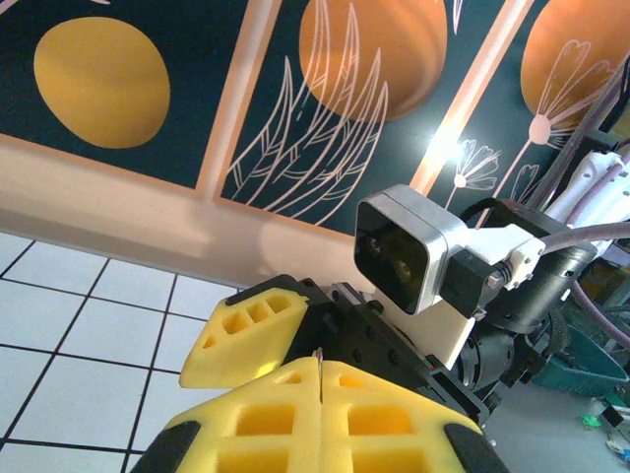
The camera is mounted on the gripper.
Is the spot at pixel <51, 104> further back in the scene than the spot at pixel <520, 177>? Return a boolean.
false
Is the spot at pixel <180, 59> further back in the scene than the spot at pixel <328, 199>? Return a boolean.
false
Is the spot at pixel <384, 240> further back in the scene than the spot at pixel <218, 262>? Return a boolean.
false
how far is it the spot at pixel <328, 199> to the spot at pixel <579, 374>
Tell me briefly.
Just about 564 mm.
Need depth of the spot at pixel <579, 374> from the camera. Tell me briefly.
711 mm, roughly.
